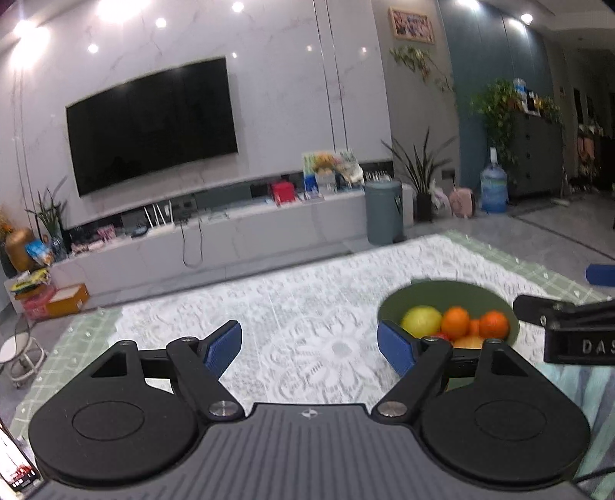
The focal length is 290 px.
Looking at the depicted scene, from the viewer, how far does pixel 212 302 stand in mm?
603

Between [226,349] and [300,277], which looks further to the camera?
[300,277]

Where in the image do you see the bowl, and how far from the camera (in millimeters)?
(446, 286), 404 millimeters

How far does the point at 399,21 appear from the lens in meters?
1.750

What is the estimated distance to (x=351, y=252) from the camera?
5.944 feet

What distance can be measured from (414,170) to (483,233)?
0.731 m

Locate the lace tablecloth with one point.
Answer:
(307, 292)

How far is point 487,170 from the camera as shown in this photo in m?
2.128

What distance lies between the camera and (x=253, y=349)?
0.444 metres

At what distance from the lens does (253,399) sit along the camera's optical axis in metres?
0.347

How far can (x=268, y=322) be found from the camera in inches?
20.20

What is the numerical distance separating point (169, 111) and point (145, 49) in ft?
1.912

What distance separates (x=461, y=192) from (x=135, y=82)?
2.609m

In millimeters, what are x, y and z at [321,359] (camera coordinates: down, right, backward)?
(151, 18, -406)

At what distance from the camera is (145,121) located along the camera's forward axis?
59.43 inches

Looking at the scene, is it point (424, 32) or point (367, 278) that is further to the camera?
point (424, 32)

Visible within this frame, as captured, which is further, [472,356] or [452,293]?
[452,293]

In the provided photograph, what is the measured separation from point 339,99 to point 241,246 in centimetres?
127.9

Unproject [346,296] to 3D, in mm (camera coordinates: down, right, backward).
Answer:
(77, 72, -561)
